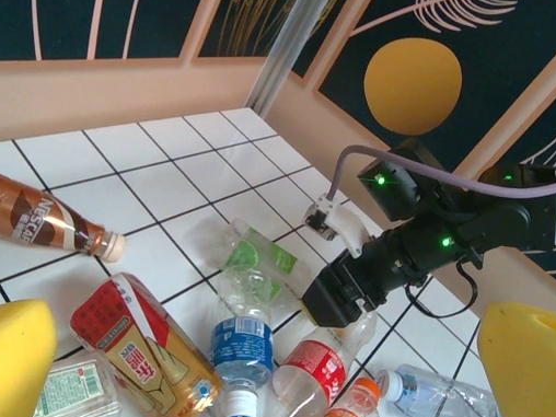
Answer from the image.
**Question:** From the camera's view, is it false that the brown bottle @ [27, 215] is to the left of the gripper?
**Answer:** no

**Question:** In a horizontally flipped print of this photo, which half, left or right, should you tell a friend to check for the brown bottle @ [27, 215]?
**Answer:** right

